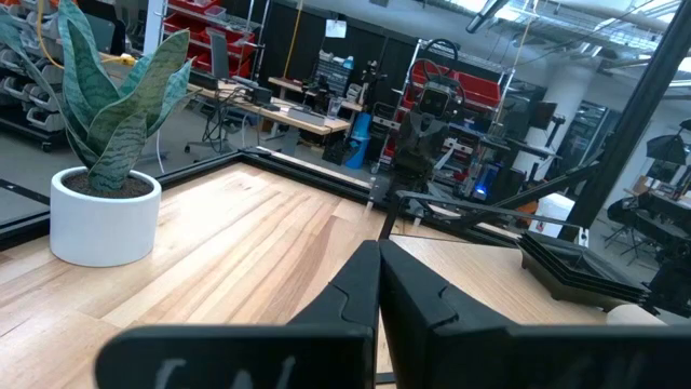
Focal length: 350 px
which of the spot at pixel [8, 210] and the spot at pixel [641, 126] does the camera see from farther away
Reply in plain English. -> The spot at pixel [8, 210] is farther.
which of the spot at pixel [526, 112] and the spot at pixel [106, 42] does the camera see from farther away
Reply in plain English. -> The spot at pixel [526, 112] is farther.
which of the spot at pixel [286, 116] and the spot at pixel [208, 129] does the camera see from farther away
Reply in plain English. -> The spot at pixel [208, 129] is farther.
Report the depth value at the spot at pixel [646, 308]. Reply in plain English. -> The camera is 2.4 feet from the spot at pixel [646, 308].
